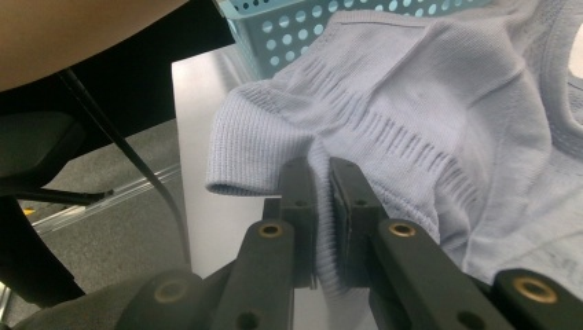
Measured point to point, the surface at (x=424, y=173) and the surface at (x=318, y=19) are 18.3 centimetres apart.
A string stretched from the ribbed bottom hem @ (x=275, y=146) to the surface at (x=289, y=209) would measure 6.7 centimetres.
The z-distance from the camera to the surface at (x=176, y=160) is 137.8 centimetres.
